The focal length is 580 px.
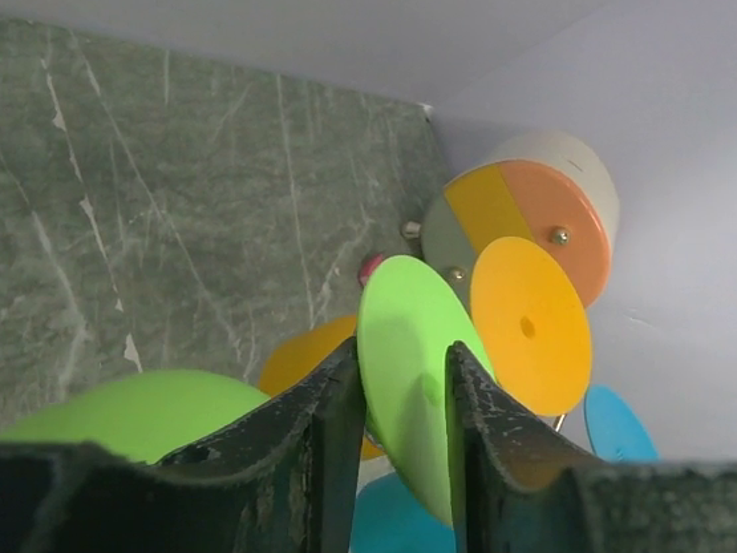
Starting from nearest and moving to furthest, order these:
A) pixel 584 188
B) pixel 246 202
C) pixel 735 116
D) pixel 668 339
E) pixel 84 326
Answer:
1. pixel 84 326
2. pixel 246 202
3. pixel 584 188
4. pixel 735 116
5. pixel 668 339

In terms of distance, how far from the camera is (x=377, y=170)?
80.3 cm

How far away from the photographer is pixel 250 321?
56.0 centimetres

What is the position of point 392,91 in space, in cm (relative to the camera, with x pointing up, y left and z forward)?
(28.2, -3.9, 87.5)

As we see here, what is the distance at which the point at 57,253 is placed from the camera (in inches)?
17.77

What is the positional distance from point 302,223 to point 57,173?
0.816 feet

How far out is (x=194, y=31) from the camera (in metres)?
0.590

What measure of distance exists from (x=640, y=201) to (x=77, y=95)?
0.722 meters

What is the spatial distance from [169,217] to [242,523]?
51.1 cm

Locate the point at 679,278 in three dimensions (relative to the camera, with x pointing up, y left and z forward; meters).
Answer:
(-0.003, -0.460, 0.801)

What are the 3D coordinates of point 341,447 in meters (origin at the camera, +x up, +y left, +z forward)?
(-0.032, 0.005, 0.109)

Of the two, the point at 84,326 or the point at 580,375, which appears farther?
the point at 84,326

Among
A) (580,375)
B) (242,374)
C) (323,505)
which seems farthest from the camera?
(242,374)

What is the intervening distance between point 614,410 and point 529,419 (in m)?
0.220

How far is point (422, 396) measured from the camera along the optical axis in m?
0.149

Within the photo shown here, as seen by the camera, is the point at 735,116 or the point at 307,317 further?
the point at 735,116

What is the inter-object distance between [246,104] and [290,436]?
619 millimetres

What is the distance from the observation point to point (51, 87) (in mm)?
491

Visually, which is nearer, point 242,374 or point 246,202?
point 242,374

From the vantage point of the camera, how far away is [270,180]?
64.2 cm

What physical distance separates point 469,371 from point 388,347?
35 mm

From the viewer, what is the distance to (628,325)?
85.4 centimetres

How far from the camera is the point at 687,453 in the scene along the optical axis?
828mm
